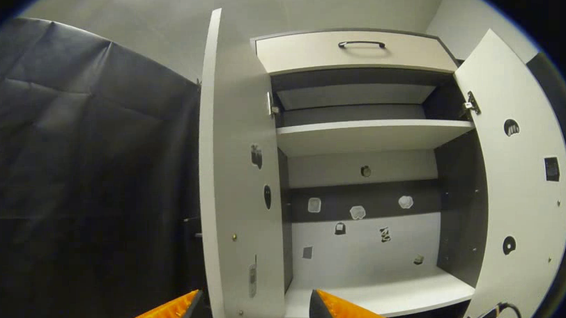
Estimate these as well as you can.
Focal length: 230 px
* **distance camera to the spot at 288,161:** 0.622 meters.
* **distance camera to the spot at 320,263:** 0.551 meters.
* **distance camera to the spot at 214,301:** 0.157 meters.
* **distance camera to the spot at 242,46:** 0.343 meters.
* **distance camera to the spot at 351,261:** 0.539 meters.
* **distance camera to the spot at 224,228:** 0.190 meters.
